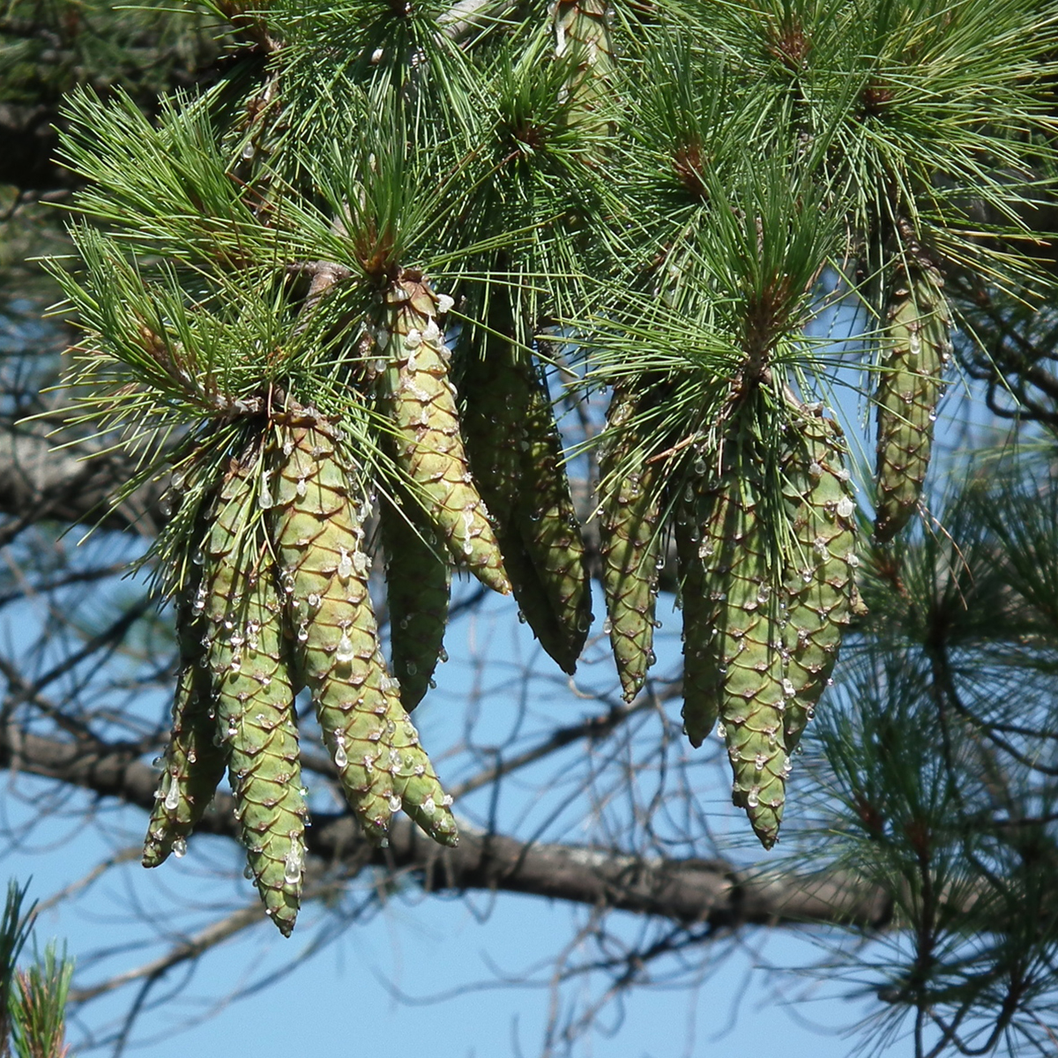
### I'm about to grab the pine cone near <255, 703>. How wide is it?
I'd put it at 0.026 meters.

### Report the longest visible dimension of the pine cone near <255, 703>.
I make the pine cone near <255, 703> about 0.160 meters.

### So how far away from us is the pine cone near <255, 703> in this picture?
Looks like 0.694 meters.

